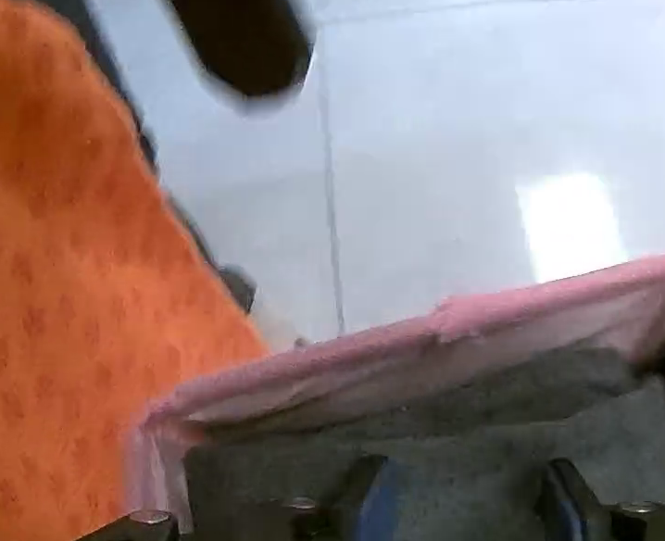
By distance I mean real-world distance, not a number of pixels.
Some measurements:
Q: What's the as-the-crow-flies distance from the point at (539, 161) to the point at (413, 0)? Tell me briefly.
A: About 388 mm apart.
Q: Looking at this photo, would you say the point at (539, 161) is nearer to the camera than the point at (434, 15)? Answer yes or no.
A: Yes
Q: Give me the depth of the point at (505, 103). Tell me briefly.
A: 981 mm, roughly.
